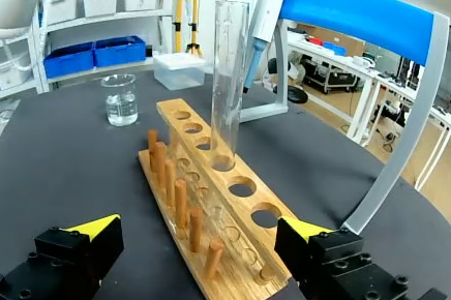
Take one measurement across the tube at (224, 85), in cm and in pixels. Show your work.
Actual size ≈ 1.8 cm
Edges: (213, 85), (241, 87)
Size in pixels = sqrt((241 - 213)^2 + (87 - 85)^2) = 28 px
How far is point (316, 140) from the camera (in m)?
0.369
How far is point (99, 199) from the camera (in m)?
0.243
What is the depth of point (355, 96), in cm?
292.8
